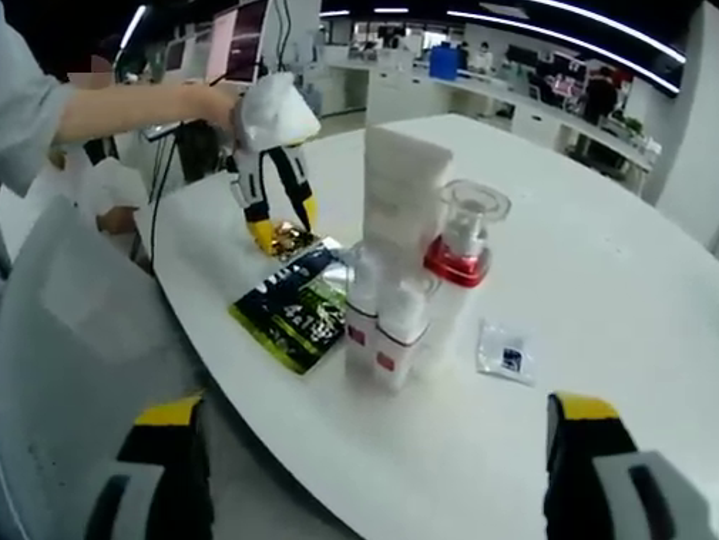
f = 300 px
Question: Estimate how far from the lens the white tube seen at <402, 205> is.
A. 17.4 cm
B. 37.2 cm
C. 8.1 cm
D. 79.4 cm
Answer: A

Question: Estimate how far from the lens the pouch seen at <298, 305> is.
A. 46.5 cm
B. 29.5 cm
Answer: B

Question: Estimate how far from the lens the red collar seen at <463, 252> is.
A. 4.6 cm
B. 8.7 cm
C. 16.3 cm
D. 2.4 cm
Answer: C

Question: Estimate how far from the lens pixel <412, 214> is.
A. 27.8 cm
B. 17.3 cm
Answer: B

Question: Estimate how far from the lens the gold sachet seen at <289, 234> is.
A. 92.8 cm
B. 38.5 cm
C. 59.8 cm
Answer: B

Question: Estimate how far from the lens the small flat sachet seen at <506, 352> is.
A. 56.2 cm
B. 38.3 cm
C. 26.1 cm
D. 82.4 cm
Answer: C

